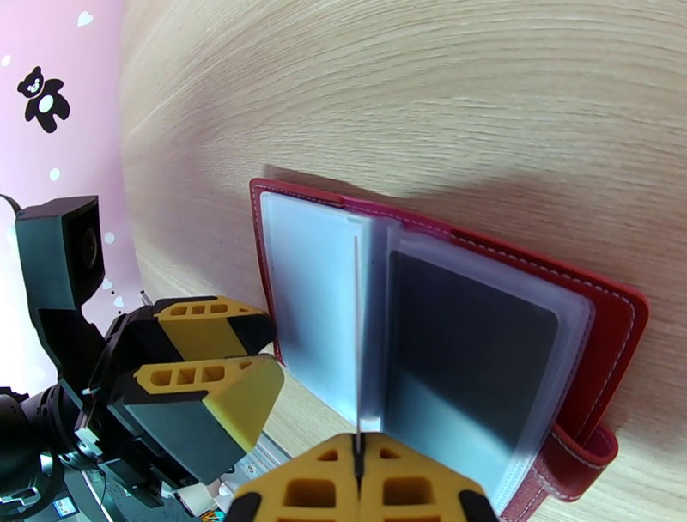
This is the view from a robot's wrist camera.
The dark rectangle at [472, 361] has a depth from the camera of 4 inches.
Pixel [569, 344] and pixel [462, 169] differ in depth, and the closer of them is pixel [569, 344].
Relative to the camera, pixel [209, 45] sits at a depth of 7 inches.
The real-world distance between pixel [209, 45] and the dark rectangle at [472, 361] is approximately 8 inches.
The depth at pixel [535, 154] is 3 inches.
In this photo, of pixel [653, 357] and pixel [385, 365], the one closer to the camera is pixel [653, 357].
